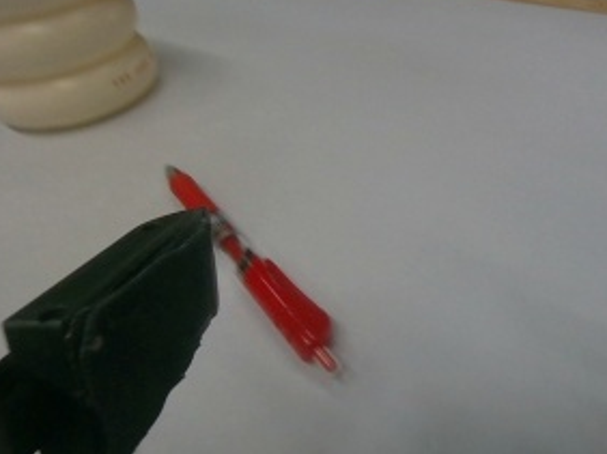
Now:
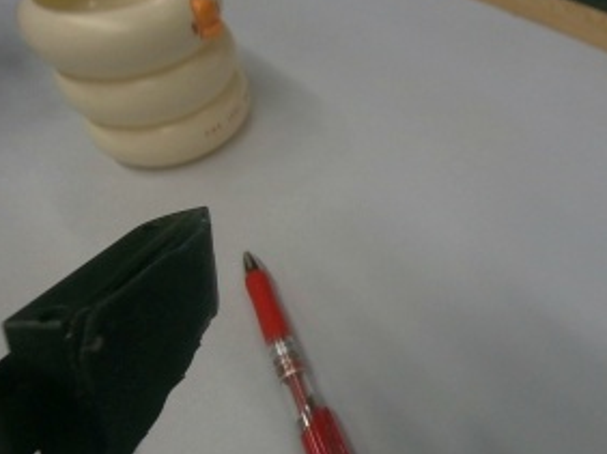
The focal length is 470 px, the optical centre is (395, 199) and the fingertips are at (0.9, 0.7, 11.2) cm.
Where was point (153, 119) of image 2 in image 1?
[49, 67]
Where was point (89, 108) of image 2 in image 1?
out of view
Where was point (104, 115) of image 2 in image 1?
out of view
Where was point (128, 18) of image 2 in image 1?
out of view
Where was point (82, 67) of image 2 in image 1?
out of view
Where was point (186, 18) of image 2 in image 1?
out of view
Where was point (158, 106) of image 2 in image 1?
[53, 52]
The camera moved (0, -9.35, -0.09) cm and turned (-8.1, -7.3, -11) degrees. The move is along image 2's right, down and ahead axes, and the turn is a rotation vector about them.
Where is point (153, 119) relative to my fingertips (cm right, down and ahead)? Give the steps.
Match in image 1: (49, 67)
Lens distortion: small
Without the rotation = (49, 67) rotated by (8.1, 7.3, 11) degrees = (153, -52)
Parallax in y = -52 − 119 = -171 px
Pixels from centre = -52 − 199 = -251 px
Depth = (focal length × move down − pixels from centre × move ahead) ÷ parallax = (470 × (-9.35) − (-251) × (-0.09)) ÷ (-171) = (-4394.5 − 22.59) ÷ (-171) = -4417.09 ÷ (-171) = 25.8 cm
Right of the camera = (x − centre x) × depth ÷ focal length = (153 − 395) × 25.8 ÷ 470 = -13.3 cm
Down from the camera = (y − centre y) × depth ÷ focal length = (119 − 199) × 25.8 ÷ 470 = -4.4 cm
From the fingertips = (right, down, depth) − fingertips = (-13.3, -4.4, 25.8) − (0.9, 0.7, 11.2) = (-14.2, -5.1, 14.6) cm
Is that point where the fingertips would close? no
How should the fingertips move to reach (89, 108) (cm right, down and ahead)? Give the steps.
Match in image 1: out of view, so can't triangulate
Estimated depth ≈ 25.1 cm
Right of the camera ≈ -16.5 cm
Down from the camera ≈ -4.9 cm
From the fingertips = (right, down, depth) − fingertips = (-16.5, -4.9, 25.1) − (0.9, 0.7, 11.2) = (-17.4, -5.6, 13.9) cm
Is that point where the fingertips would close? no
